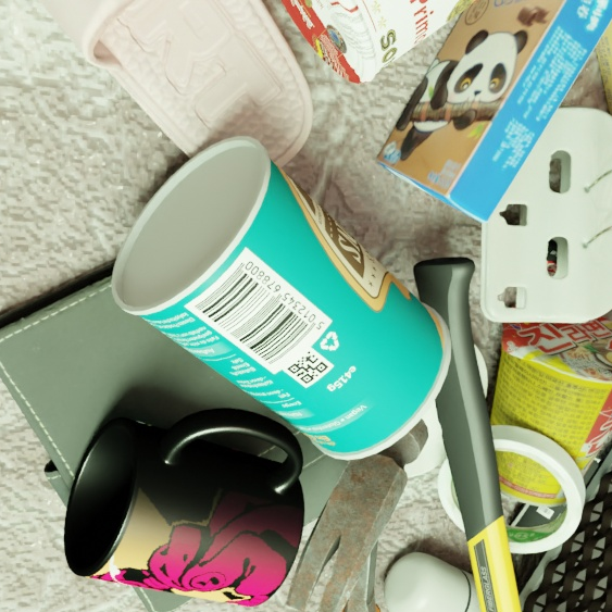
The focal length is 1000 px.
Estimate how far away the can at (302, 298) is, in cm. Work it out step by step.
Opposite edges: (148, 201), (433, 402)
Real size ≈ 17.6 cm
Size in pixels = √((433 − 148)² + (402 − 201)²) = 349 px
Depth = focal length × real size ÷ size in pixels = 1000 × 17.6 ÷ 349 = 50.4 cm
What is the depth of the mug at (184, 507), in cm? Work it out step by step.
Opposite edges: (65, 510), (304, 510)
Real size ≈ 12.5 cm
Size in pixels = 304 − 65 = 239 px
Depth = focal length × real size ÷ size in pixels = 1000 × 12.5 ÷ 239 = 52.3 cm
